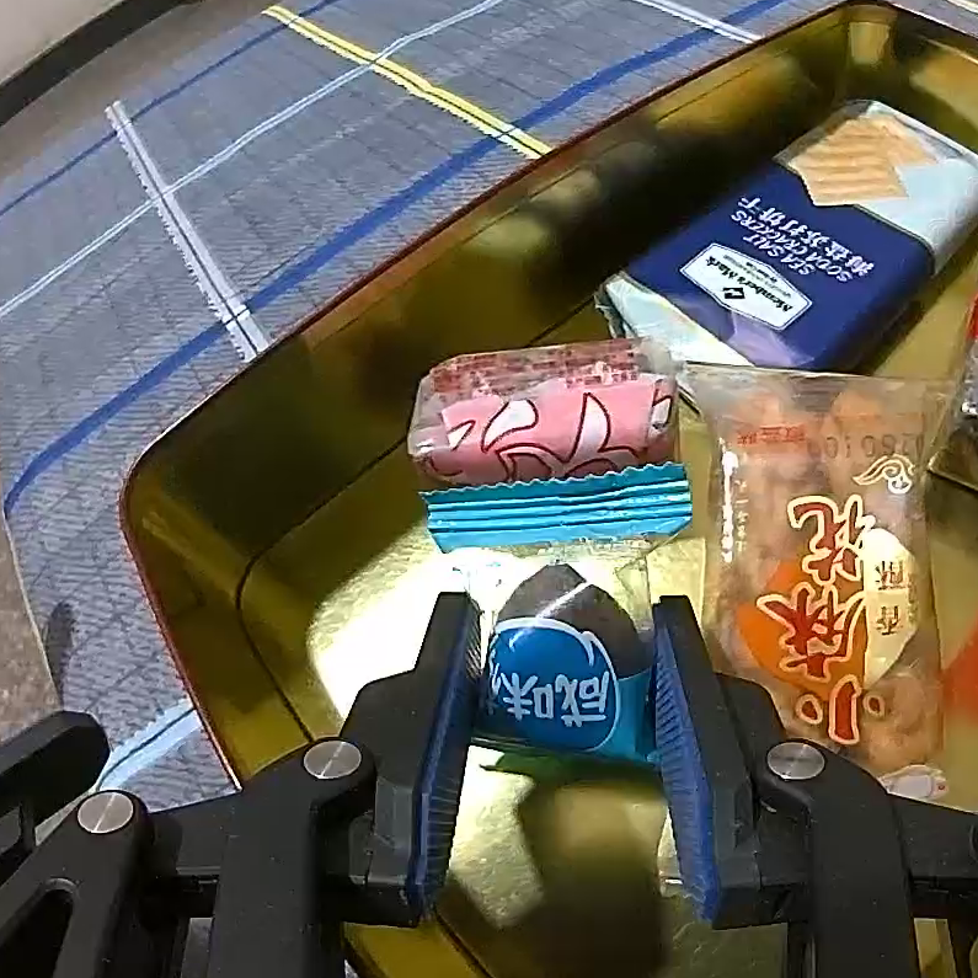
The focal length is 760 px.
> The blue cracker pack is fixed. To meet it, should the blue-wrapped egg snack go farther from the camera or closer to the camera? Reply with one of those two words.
Farther
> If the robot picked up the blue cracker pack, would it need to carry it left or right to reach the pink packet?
Left
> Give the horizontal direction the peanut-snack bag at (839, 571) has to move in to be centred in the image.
Left
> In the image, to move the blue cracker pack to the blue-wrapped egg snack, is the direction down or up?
Down
